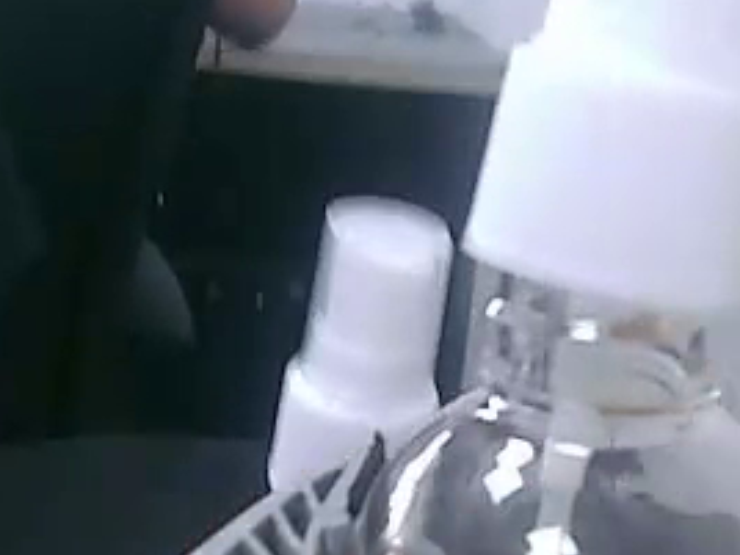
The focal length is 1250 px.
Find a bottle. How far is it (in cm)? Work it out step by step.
Pixel: (357, 382)
Endpoints: (306, 340), (433, 365)
Size in pixels = sqrt((433 - 306)^2 + (365 - 340)^2) = 129 px
Physical size: about 1.8 cm
Depth = focal length * physical size / size in pixels = 1250 * 1.8 / 129 = 17.4 cm
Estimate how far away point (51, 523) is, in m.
0.37
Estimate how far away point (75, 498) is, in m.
0.39
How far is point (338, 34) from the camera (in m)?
1.70
